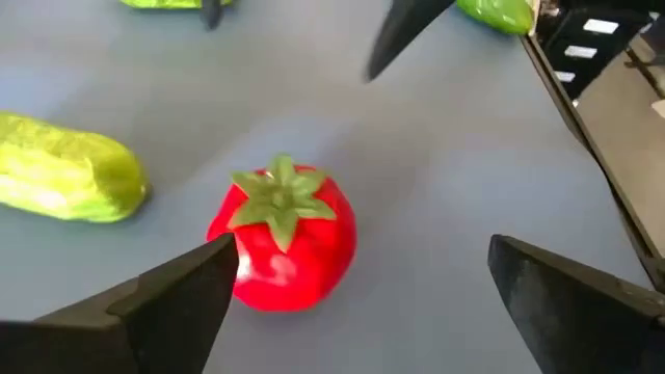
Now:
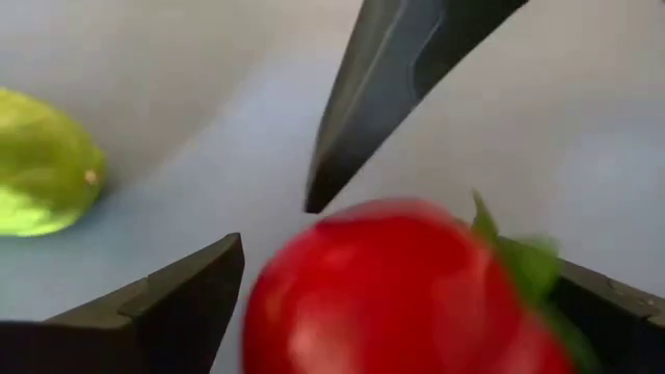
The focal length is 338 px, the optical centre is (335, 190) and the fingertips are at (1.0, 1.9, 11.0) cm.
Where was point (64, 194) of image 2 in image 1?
[128, 198]
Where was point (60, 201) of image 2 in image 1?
[125, 202]
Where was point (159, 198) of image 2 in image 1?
[183, 203]
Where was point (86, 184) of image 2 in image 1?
[140, 193]
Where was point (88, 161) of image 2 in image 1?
[143, 179]
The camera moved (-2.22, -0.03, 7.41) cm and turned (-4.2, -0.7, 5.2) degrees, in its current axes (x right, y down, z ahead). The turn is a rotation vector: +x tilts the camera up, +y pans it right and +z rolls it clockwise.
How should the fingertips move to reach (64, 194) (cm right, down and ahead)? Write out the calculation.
In image 1: (128, 198)
Lens distortion: small
Corrected for the turn = (128, 198) rotated by (4.2, 0.7, -5.2) degrees = (134, 192)
Parallax in x = 134 - 64 = 70 px
Pixels from centre = 134 - 335 = -201 px
Depth = (focal length * move right - pixels from centre * move ahead) / parallax = (338 * (-2.22) - (-201) * 7.41) / 70 = (-750.36 - (-1489.41)) / 70 = 739.05 / 70 = 10.6 cm
Right of the camera = (x - centre x) * depth / focal length = (64 - 335) * 10.6 / 338 = -8.5 cm
Down from the camera = (y - centre y) * depth / focal length = (194 - 190) * 10.6 / 338 = 0.1 cm
Offset = (right, down, depth) - fingertips = (-8.5, 0.1, 10.6) - (1.0, 1.9, 11.0) = (-9.5, -1.8, -0.4) cm
Between the fingers? no
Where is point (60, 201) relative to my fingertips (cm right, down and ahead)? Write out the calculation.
In image 1: (125, 202)
Lens distortion: small
Corrected for the turn = (125, 202) rotated by (4.2, 0.7, -5.2) degrees = (132, 196)
Parallax in x = 132 - 60 = 72 px
Pixels from centre = 132 - 335 = -203 px
Depth = (focal length * move right - pixels from centre * move ahead) / parallax = (338 * (-2.22) - (-203) * 7.41) / 72 = (-750.36 - (-1504.23)) / 72 = 753.87 / 72 = 10.5 cm
Right of the camera = (x - centre x) * depth / focal length = (60 - 335) * 10.5 / 338 = -8.5 cm
Down from the camera = (y - centre y) * depth / focal length = (201 - 190) * 10.5 / 338 = 0.3 cm
Offset = (right, down, depth) - fingertips = (-8.5, 0.3, 10.5) - (1.0, 1.9, 11.0) = (-9.5, -1.6, -0.5) cm
Between the fingers? no
